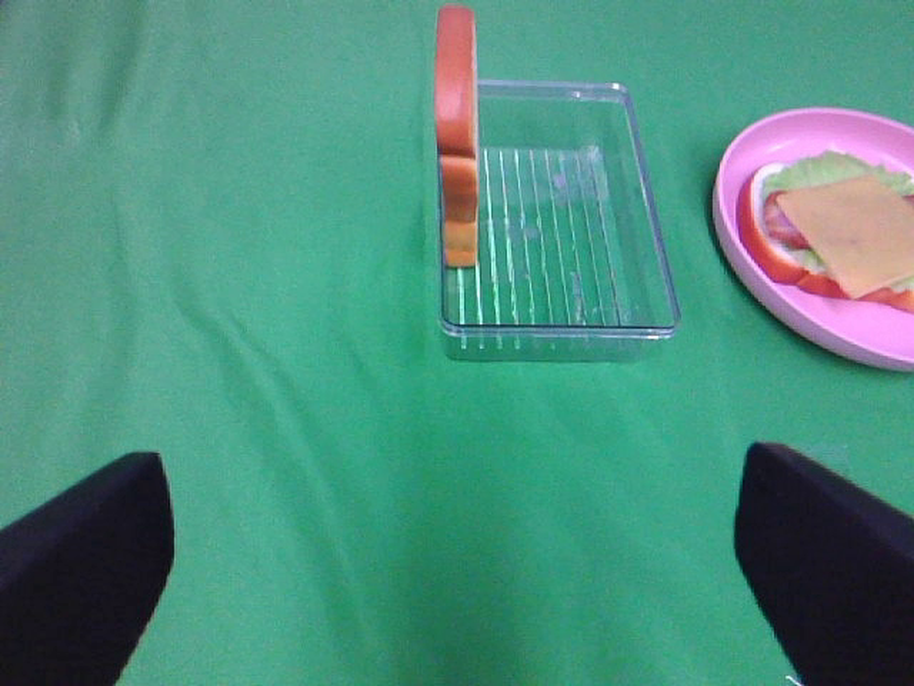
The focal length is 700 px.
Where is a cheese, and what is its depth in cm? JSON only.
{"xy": [854, 222], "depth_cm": 45.5}
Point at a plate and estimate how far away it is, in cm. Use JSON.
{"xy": [864, 332], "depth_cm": 44.4}
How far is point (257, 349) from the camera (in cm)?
40.7
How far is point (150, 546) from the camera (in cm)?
11.2
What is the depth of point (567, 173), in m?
0.50
